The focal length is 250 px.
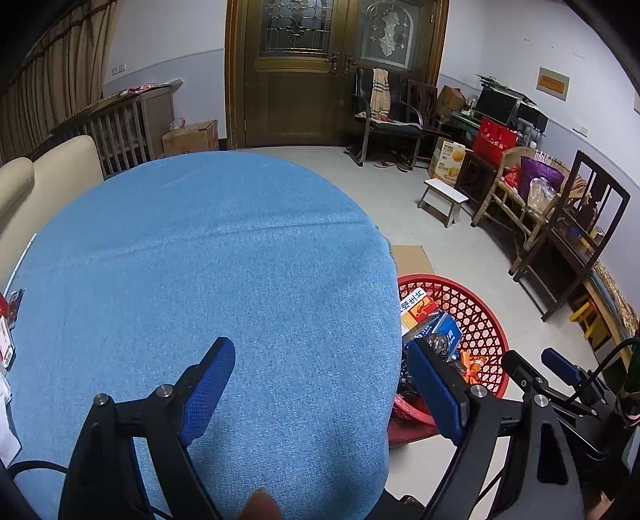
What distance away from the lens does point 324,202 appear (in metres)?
0.40

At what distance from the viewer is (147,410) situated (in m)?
0.06

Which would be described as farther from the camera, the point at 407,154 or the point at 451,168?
the point at 407,154

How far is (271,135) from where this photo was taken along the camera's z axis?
2.27m

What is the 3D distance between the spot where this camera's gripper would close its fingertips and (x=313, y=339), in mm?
98

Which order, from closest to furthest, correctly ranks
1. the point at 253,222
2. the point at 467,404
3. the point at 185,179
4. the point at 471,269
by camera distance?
the point at 467,404 < the point at 253,222 < the point at 185,179 < the point at 471,269

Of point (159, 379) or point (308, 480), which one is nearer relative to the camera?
point (308, 480)

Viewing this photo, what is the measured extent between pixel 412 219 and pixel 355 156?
41.61 inches

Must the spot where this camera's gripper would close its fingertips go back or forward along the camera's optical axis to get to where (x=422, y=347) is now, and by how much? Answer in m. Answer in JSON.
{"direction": "back", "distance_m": 0.032}

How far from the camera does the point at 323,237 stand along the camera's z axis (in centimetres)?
33.0

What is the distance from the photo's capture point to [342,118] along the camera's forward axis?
7.378ft

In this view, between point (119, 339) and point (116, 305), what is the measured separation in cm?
5.3

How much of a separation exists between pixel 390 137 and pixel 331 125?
671mm

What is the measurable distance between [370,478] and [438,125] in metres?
2.98

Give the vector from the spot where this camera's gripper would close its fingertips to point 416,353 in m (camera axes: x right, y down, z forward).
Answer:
(0.044, 0.001, -0.029)

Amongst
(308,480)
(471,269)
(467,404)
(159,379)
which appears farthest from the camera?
(471,269)

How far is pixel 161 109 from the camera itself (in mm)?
1449

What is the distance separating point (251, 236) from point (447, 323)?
0.33 meters

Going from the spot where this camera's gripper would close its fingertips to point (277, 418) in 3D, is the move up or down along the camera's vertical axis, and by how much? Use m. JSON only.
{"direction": "down", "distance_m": 0.081}

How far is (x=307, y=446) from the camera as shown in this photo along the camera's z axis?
0.16 meters

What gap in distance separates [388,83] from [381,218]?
162.1 centimetres

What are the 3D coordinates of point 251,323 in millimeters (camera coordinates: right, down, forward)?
(-67, 48, 231)

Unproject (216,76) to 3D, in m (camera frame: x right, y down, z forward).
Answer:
(-0.977, -1.879, 1.607)

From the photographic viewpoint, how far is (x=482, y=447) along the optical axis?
4.3cm

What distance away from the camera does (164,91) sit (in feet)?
4.55

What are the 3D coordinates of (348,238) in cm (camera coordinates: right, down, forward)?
(4.0, -5.0, 33.4)
